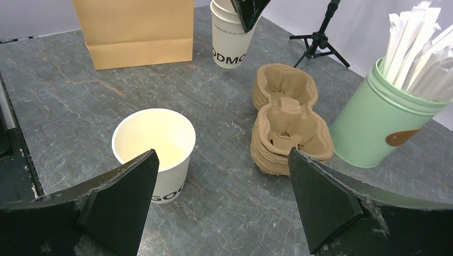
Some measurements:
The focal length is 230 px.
**how far sideways is the green tin seen at (x=374, y=128) from the tool tip
(in mm) Format: JSON Count left as positive.**
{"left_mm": -225}

**how far sideways is the brown pulp carrier seen at (x=286, y=128) from the tool tip
(in mm) Format: JSON Use signs: + is left.**
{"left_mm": -98}

**how far sideways is the cup seen at (x=160, y=144) from the tool tip
(in mm) Format: JSON Count left as positive.**
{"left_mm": 77}

**Looking down the gripper's axis, how far ahead of the tips is the cup seen at (x=160, y=144)? (in mm) Format: JSON**
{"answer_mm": 81}

**Question for the scene: gripper goes 70 millimetres ahead in its facing direction — is the green tin seen at (x=374, y=128) still beyond it? Format: JSON**
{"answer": true}

**Along the direction of approach, how far does the brown pulp carrier seen at (x=286, y=128) lie ahead of the tips? (in mm) Format: JSON**
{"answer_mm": 151}

